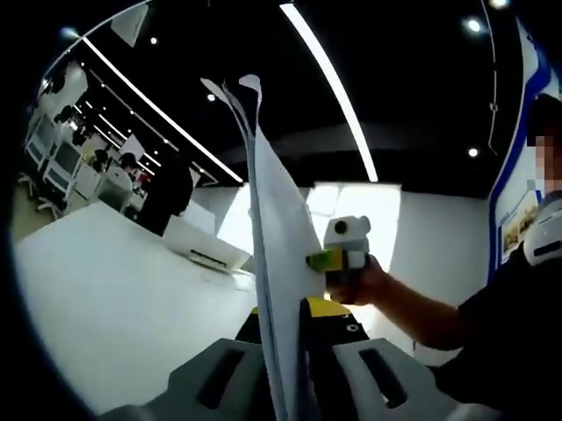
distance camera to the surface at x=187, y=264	21.5 inches
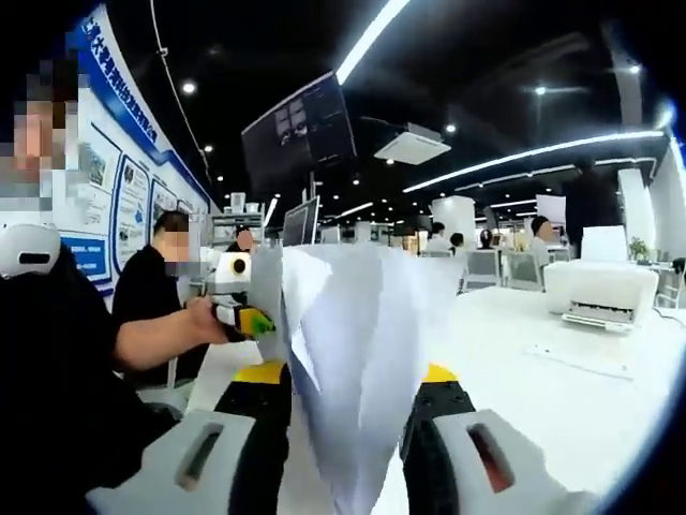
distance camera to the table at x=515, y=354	12.2 inches
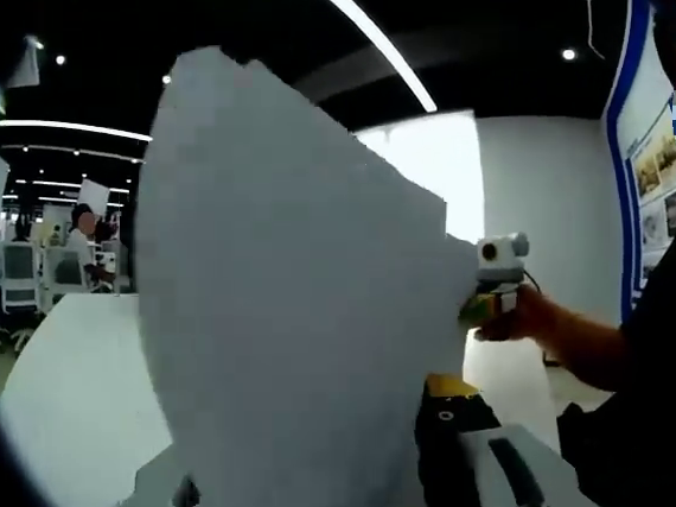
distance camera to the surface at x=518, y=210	73.4 inches
